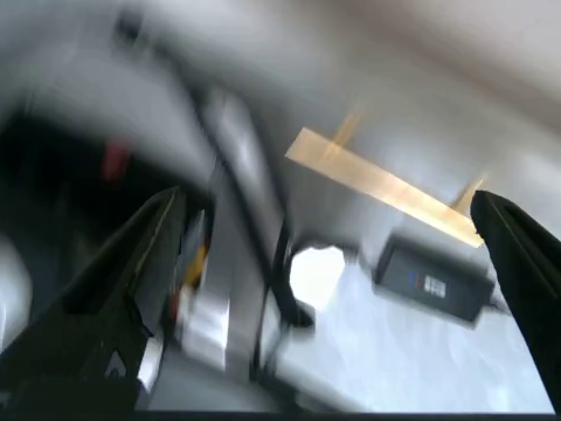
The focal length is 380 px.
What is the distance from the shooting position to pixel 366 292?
0.74 meters

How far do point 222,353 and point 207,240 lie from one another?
174 mm

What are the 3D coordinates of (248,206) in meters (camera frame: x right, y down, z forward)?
(-0.040, -0.005, 0.490)

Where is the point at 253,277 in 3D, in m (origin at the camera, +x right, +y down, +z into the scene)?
(-0.037, 0.092, 0.530)

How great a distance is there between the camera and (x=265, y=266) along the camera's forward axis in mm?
522

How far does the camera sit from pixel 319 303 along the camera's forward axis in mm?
766

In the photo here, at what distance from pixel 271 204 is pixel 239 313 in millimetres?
171

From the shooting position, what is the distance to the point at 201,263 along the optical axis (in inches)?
20.81

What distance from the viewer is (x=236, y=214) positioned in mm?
497

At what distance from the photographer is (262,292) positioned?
538mm

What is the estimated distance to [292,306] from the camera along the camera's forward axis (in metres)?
0.54

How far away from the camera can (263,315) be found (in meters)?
0.55

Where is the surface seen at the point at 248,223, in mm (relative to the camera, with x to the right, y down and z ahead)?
(-41, 18, 500)

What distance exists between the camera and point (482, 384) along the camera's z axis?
760 millimetres
